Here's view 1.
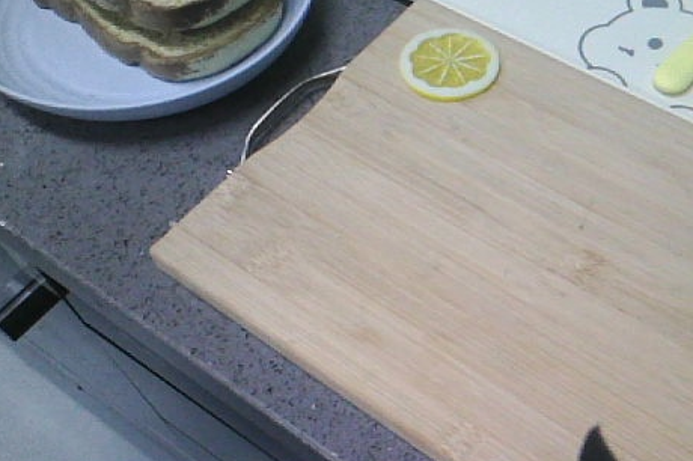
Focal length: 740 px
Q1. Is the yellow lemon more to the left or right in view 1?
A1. Right.

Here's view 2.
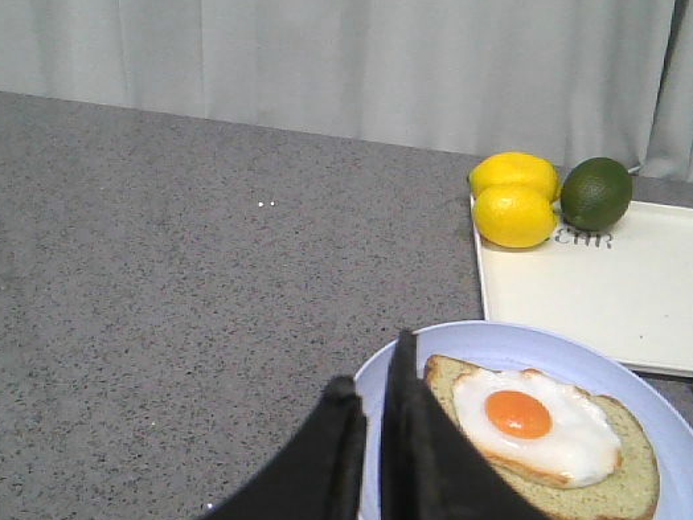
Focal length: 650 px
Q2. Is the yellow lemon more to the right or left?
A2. Right.

